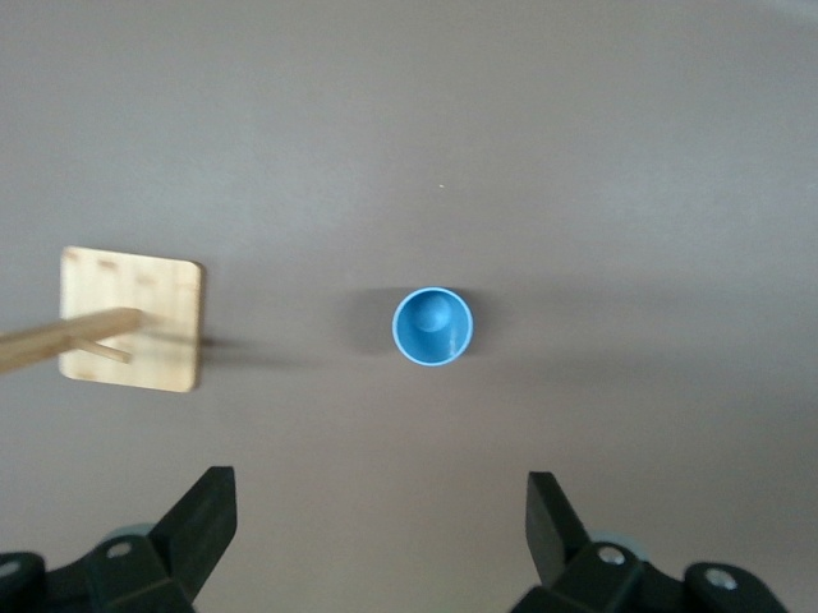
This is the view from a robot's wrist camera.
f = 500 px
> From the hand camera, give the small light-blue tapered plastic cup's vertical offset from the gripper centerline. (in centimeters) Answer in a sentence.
From the hand camera's perspective, the small light-blue tapered plastic cup is offset from the gripper centerline by 0.9 centimetres up.
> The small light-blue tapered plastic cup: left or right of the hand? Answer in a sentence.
From the hand's current position, the small light-blue tapered plastic cup is to the right.
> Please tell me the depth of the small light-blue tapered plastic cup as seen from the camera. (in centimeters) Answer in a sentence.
Seen from the camera, the small light-blue tapered plastic cup lies at a depth of 59.4 centimetres.
